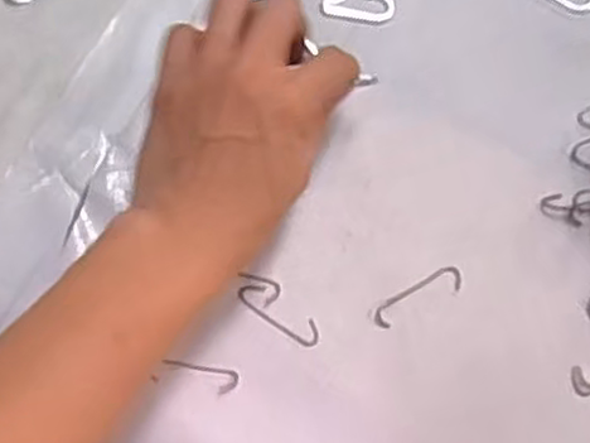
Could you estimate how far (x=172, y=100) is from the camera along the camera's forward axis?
36.1cm

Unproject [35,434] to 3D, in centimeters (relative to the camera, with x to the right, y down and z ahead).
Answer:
(-8.4, 7.0, 27.6)

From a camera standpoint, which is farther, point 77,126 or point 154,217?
point 77,126

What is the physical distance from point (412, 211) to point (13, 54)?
0.692 feet

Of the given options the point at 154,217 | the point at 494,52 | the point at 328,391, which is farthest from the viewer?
the point at 494,52

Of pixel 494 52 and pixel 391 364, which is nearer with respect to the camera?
pixel 391 364

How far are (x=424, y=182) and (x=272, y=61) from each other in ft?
0.376

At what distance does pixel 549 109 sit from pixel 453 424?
0.540ft

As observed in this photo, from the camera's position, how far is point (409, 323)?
0.412 metres

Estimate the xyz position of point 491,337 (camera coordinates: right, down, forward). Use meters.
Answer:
(0.085, 0.053, 0.417)

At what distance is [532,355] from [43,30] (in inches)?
11.05

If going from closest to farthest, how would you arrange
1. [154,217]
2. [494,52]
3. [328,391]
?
[154,217] < [328,391] < [494,52]

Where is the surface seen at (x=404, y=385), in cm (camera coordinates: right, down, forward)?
(4.6, 7.3, 40.2)

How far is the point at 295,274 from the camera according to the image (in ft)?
1.351

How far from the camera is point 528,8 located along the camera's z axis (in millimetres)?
482

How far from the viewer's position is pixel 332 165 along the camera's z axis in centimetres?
43.7

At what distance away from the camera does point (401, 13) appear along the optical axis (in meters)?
0.473

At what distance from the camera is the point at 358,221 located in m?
0.426

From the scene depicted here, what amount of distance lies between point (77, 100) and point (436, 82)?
0.178 meters

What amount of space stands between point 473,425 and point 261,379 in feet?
0.306

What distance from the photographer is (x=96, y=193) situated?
1.349 feet

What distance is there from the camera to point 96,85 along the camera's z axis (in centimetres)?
43.3
